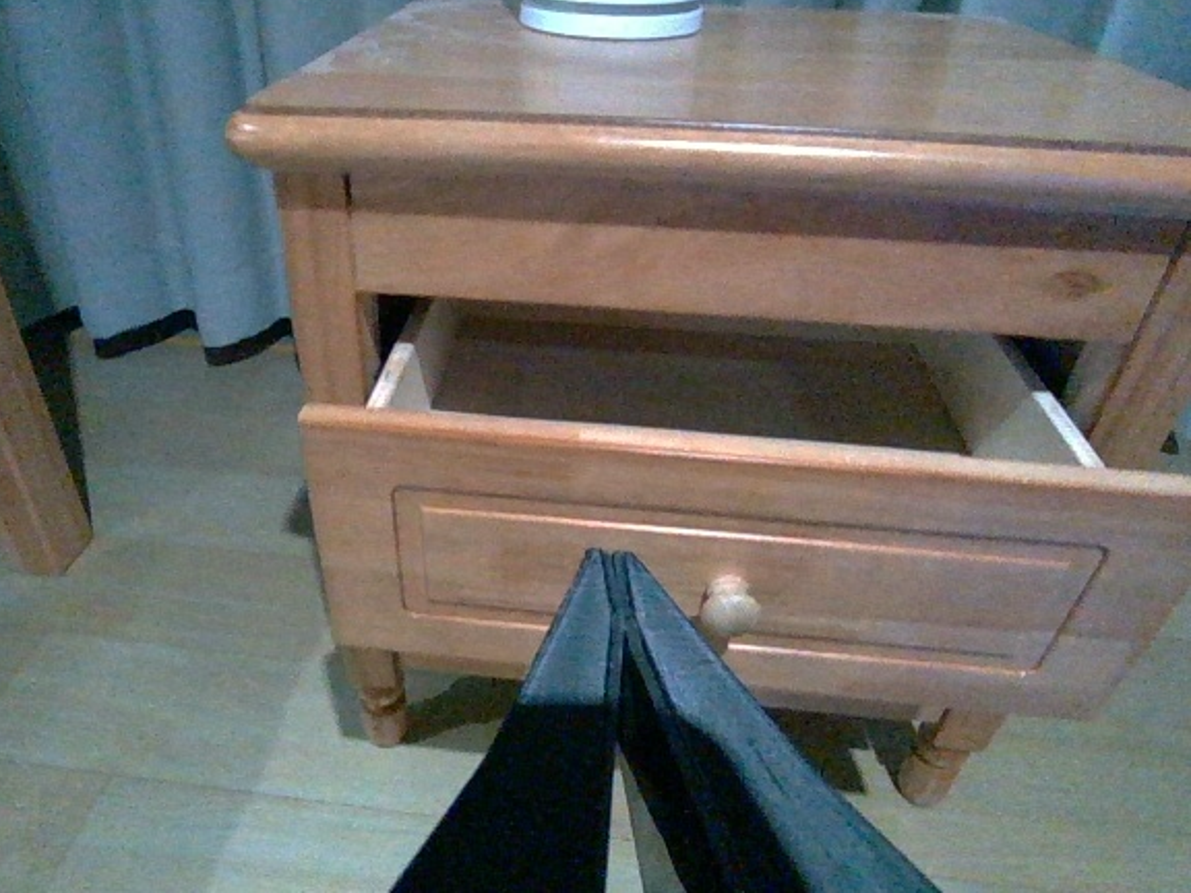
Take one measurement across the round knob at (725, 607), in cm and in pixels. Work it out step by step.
Real span ≈ 2.3 cm
Opposite edges: (711, 584), (741, 634)
Span in pixels = sqrt((741 - 711)^2 + (634 - 584)^2) = 58 px
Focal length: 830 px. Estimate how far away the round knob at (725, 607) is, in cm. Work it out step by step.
Distance = focal length * real span / span in pixels = 830 * 2.3 / 58 = 32.9 cm
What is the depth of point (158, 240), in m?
1.02
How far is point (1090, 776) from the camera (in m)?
0.60
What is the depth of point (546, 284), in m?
0.39
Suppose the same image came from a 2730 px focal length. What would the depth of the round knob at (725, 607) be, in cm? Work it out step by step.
Distance = focal length * real span / span in pixels = 2730 * 2.3 / 58 = 108.3 cm
